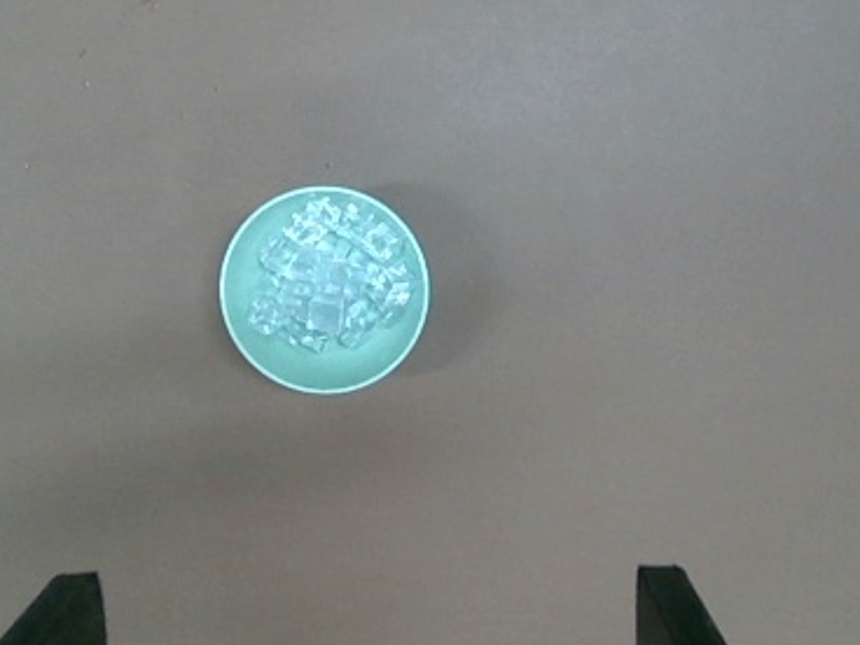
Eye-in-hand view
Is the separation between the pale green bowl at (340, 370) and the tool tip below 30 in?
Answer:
yes
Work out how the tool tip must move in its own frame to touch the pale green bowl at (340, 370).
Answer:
1.8 in left, 2.6 in down, 17.0 in forward
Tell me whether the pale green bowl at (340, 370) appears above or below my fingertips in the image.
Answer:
above
